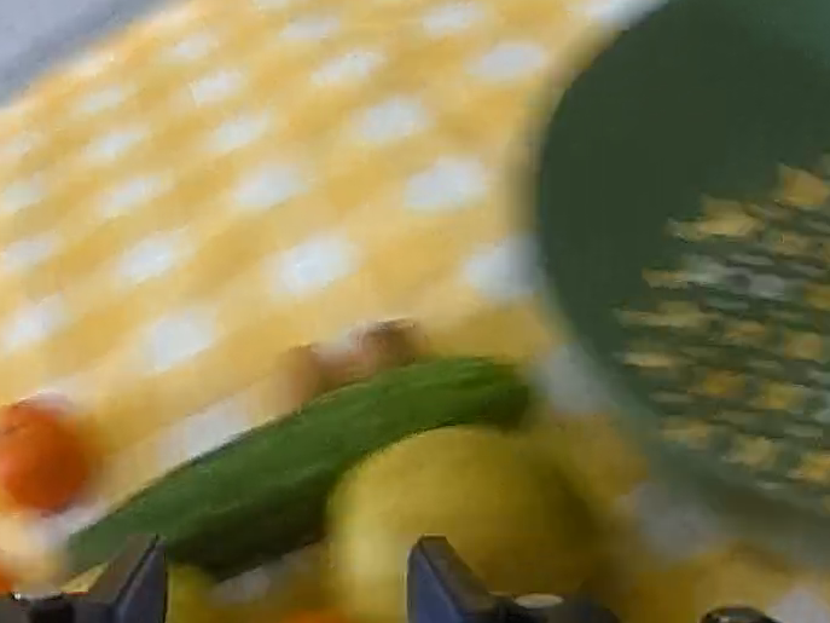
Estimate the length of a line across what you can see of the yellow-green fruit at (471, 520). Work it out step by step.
Actual size ≈ 6.1 cm
Edge pixels: (328, 561), (575, 491)
Apparent size = sqrt((575 - 328)^2 + (561 - 491)^2) = 257 px
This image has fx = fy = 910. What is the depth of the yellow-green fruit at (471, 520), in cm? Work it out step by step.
Depth = focal length * actual size / apparent size = 910 * 6.1 / 257 = 21.6 cm
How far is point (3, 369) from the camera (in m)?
0.393
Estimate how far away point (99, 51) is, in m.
0.565
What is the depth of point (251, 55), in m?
0.478
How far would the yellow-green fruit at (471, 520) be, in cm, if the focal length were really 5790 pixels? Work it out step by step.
Depth = focal length * actual size / apparent size = 5790 * 6.1 / 257 = 137.4 cm
